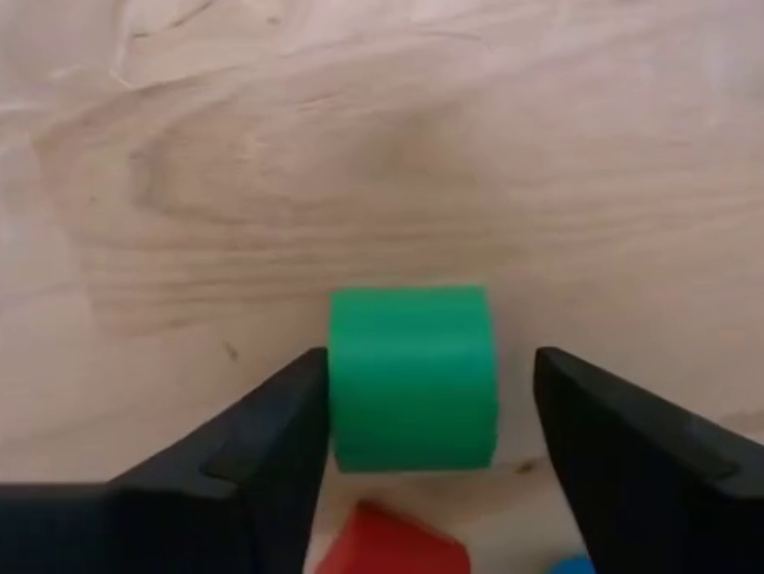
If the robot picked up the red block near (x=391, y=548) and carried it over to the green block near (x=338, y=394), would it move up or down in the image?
up
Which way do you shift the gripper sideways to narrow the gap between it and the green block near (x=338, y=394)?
left
